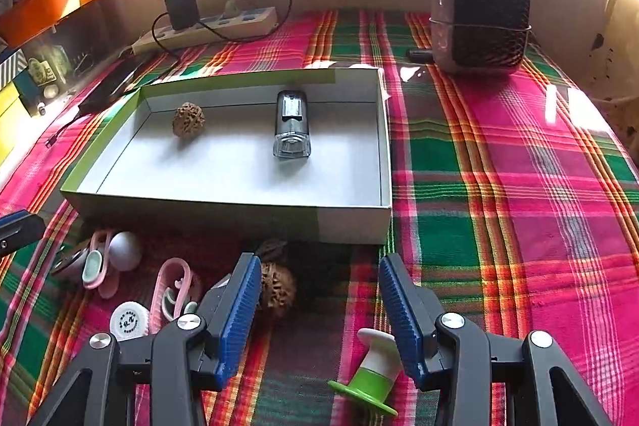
Seen from the wrist camera, is moving the shallow grey cardboard tray at (239, 208) toward the small green-and-white plastic spool a move to the right or to the left? Right.
As seen in the frame, should the shallow grey cardboard tray at (239, 208) be carried up or down to reach the black flashlight? Up.
Which direction, right or left, gets the black flashlight over to the wrinkled brown nut? Left.
Is the black flashlight too wide to fit between gripper fingers opened all the way to 40 mm? (Y/N) N.
Which way in the image, up or down, should the robot move the small green-and-white plastic spool to put it at the shallow grey cardboard tray at (239, 208)? Up.
The small green-and-white plastic spool stays put while the wrinkled brown nut is moved to it. Is that move closer to the camera or farther from the camera? Closer.
